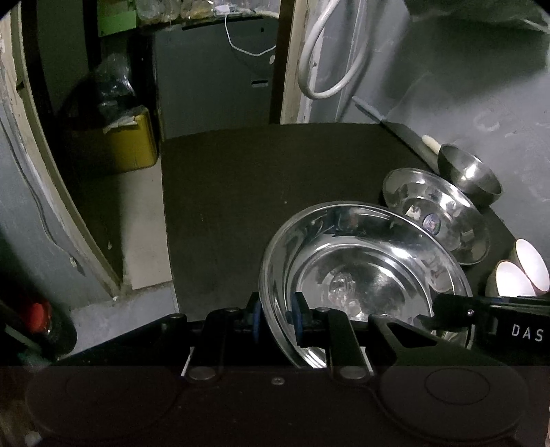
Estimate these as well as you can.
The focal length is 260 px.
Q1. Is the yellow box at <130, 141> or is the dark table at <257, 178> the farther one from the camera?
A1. The yellow box.

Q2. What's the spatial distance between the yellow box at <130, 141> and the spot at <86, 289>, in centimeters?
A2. About 88.7 centimeters.

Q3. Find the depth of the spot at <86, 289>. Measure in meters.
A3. About 0.806 meters.

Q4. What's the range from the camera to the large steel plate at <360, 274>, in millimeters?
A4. About 197 millimeters.

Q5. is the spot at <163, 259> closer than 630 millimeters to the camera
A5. Nope.

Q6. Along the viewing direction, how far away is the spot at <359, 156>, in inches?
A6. About 14.2 inches.

